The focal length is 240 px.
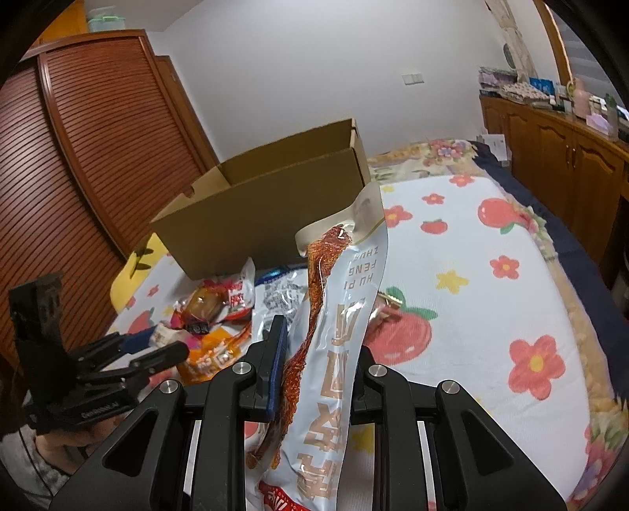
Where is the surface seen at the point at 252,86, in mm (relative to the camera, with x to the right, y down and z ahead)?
(-477, -1504, 1667)

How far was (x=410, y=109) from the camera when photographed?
1596 millimetres

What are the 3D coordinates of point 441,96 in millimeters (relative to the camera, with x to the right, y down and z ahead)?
(1107, -1363, 1439)

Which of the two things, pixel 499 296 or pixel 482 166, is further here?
pixel 482 166

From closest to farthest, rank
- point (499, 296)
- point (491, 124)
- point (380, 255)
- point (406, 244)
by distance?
point (380, 255) < point (499, 296) < point (406, 244) < point (491, 124)

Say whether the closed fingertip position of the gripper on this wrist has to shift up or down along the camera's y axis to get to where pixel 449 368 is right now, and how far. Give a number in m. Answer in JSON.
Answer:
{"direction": "down", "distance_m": 0.043}

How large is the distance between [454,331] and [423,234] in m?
0.14

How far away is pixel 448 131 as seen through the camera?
1635mm

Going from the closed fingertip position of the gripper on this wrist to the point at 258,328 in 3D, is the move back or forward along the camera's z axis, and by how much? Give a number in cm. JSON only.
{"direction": "forward", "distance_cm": 7.5}

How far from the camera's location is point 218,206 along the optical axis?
259 millimetres

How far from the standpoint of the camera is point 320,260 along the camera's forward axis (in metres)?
0.12

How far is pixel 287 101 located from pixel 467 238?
6.691 ft

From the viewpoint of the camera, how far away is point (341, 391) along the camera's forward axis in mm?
68

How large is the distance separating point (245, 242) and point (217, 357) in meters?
0.15

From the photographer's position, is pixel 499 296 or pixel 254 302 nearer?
pixel 499 296

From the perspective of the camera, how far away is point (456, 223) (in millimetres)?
255

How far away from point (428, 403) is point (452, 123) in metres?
2.29

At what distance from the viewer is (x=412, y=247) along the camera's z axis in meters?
0.26

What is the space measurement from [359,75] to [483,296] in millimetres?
2022

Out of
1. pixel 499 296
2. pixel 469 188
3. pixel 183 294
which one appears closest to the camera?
pixel 499 296

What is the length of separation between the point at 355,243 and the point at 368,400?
0.07 metres

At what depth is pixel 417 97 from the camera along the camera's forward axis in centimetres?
150.9

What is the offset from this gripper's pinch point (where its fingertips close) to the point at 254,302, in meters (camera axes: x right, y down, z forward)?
(-0.055, 0.006, 0.108)

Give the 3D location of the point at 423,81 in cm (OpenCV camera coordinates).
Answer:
(93.5, -145.0, 140.0)

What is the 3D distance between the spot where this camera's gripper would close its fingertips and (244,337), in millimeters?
112

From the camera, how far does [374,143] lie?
1.88 m
